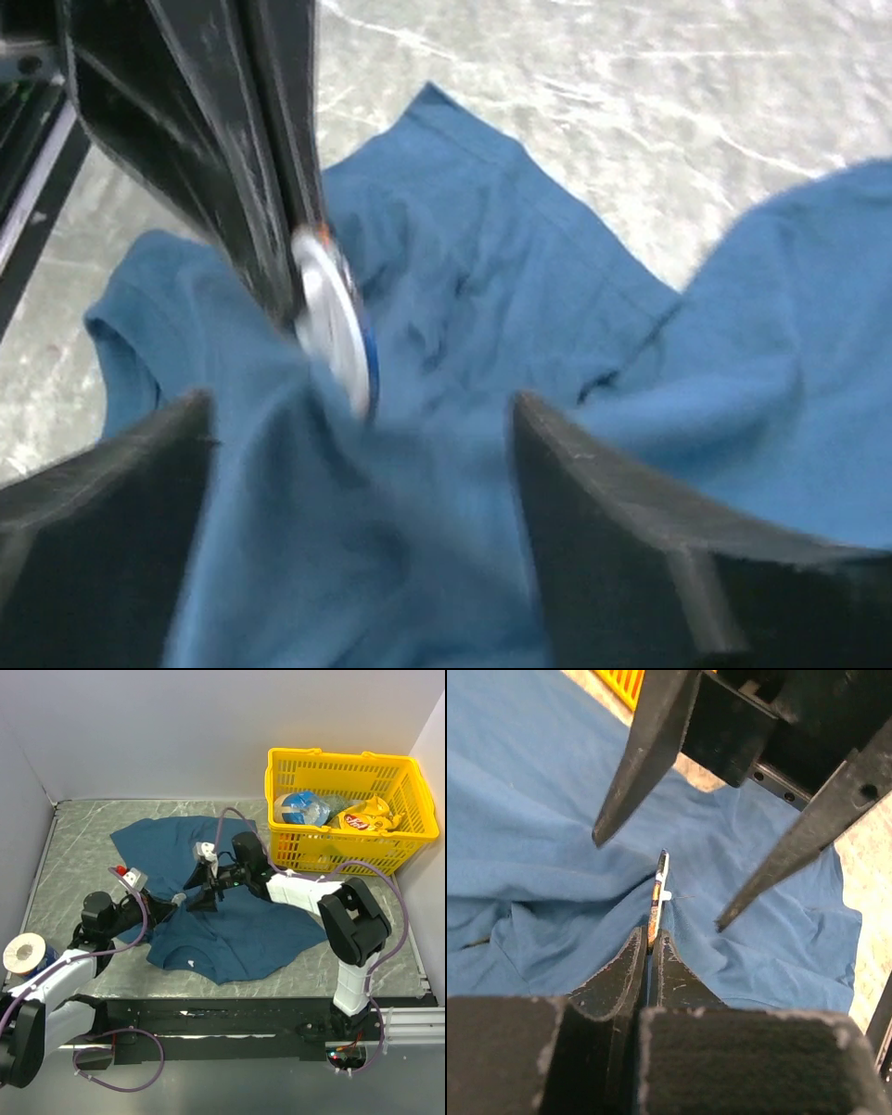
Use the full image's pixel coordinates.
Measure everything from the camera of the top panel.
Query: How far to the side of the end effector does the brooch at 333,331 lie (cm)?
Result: left 0.6 cm
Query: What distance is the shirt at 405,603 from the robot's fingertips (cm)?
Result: 13.4 cm
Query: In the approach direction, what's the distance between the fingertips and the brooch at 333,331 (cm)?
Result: 1.1 cm
